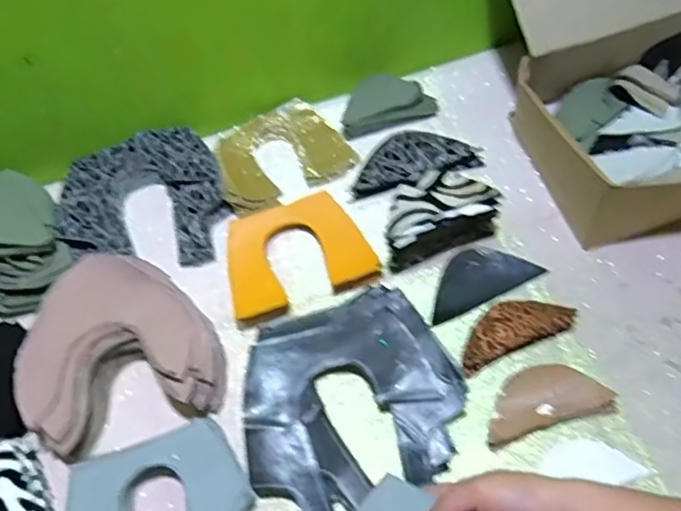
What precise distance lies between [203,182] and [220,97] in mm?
128

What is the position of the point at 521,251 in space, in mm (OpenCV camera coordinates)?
(192, -5, 622)

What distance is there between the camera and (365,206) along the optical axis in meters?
0.676

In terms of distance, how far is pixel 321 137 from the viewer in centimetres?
73.4

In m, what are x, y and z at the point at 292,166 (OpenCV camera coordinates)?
(-0.059, -0.110, 0.733)

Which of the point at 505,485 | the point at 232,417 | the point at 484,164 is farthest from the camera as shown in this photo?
the point at 484,164

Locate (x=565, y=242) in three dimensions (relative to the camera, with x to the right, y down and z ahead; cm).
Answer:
(23.8, -1.4, 61.9)

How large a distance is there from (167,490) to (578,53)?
2.017 feet

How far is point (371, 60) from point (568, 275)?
38.0 cm

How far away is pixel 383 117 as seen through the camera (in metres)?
0.737

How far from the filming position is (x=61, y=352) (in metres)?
0.570

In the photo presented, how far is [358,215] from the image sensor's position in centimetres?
67.8

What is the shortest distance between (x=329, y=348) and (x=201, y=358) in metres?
0.119

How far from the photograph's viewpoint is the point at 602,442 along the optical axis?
1.703 feet

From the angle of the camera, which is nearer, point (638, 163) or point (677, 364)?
point (677, 364)

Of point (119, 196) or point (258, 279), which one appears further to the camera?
point (119, 196)

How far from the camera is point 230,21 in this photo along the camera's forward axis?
0.686m

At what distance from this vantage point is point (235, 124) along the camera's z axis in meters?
0.773

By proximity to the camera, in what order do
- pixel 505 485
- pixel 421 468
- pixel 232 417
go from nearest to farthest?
pixel 505 485
pixel 421 468
pixel 232 417

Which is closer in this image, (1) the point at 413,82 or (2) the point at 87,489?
(2) the point at 87,489

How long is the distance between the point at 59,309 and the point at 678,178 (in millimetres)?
631

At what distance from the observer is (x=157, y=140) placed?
0.722 m

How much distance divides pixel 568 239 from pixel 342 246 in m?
0.240
